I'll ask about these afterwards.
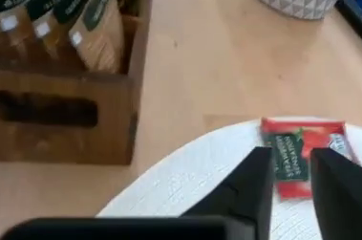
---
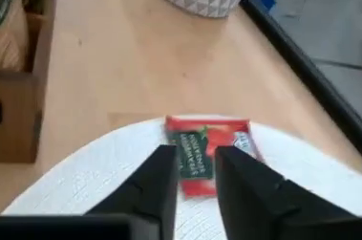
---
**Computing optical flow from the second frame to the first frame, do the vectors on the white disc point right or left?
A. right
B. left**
A

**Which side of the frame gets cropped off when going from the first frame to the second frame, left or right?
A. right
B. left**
B

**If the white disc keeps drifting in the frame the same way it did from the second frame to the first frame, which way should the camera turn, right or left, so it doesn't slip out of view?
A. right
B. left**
A

